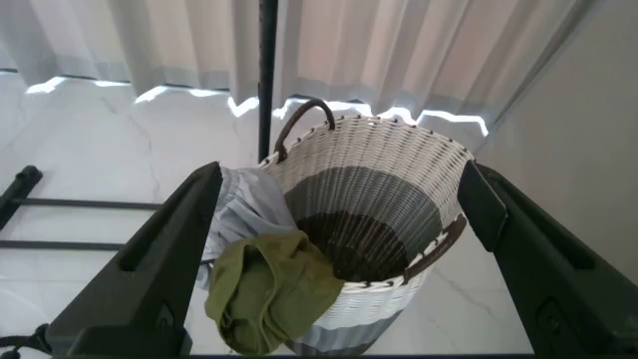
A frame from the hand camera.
### Can you tell me which is farther away, the surface at 100,187 or the surface at 353,86? Answer in a sentence.
I'd go with the surface at 353,86.

### Order the surface at 526,33 and the surface at 43,247 by distance to the camera: which is closest? Answer in a sentence.
That would be the surface at 43,247.

### Guess how far the surface at 345,229 is from the lens. No need to be exact. Answer in a sentence.
I'd say 88 cm.

### what's the real distance the surface at 576,106 to the surface at 353,86
No need to be exact. Tell me briefly.
Approximately 80 cm.

### Say how far the surface at 526,33 is from the surface at 321,35. No need to be exact. Tell me briefly.
82 cm

### For the log: distance between the surface at 43,247 and the surface at 345,229? No need to be exact. Answer in a sentence.
It comes to 80 cm.

### i need the depth for the surface at 576,106
No need to be exact. Answer in a sentence.
I'd say 97 cm.

